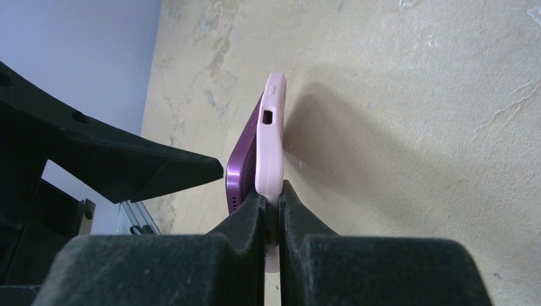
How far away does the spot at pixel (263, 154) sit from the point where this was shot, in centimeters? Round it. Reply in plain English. The estimated depth of the spot at pixel (263, 154) from the camera is 12 centimeters.
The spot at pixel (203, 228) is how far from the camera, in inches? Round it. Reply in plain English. Along the camera's viewing axis, the spot at pixel (203, 228) is 15 inches out.
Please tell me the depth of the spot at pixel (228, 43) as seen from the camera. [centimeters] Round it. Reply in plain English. The depth of the spot at pixel (228, 43) is 35 centimeters.
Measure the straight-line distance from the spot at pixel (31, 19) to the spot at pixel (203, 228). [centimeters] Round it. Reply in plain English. A straight line from the spot at pixel (31, 19) to the spot at pixel (203, 228) would be 48 centimeters long.
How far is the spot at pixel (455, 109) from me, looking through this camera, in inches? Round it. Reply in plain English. In camera coordinates, the spot at pixel (455, 109) has a depth of 6 inches.
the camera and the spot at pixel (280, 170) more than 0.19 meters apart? no
